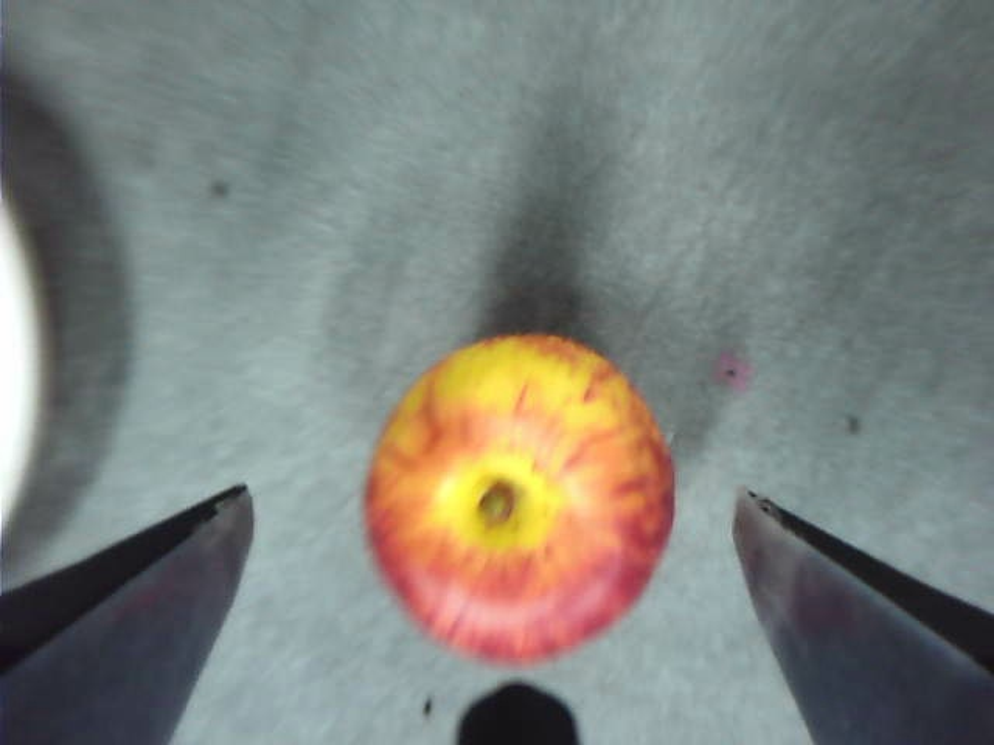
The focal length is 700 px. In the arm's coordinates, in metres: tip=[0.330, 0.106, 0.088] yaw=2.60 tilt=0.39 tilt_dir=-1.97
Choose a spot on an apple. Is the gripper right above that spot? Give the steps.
Apple: pixel (521, 497)
Going straight down, the gripper lands at: (511, 494)
Gap right in the image: about 0.002 m
Gap up in the image: about 0.000 m
Image right, in the arm's axes = (cos(yaw), sin(yaw)) = (cos(2.60), sin(2.60)) = (-0.857, 0.516)
Image up, in the arm's axes = (-sin(yaw), cos(yaw)) = (-0.516, -0.857)
Move = gap right * image right + gap up * image up = 0.002 * (-0.857, 0.516) + 0.000 * (-0.516, -0.857) = (-0.002, 0.001) m
New position = tip + move = (0.330, 0.106) + (-0.002, 0.001) = (0.328, 0.107) m
Distance to move = sqrt((-0.002)^2 + 0.001^2) = 0.002 m
Lined up (within 0.02 m)? 0.002 < 0.02, so yes
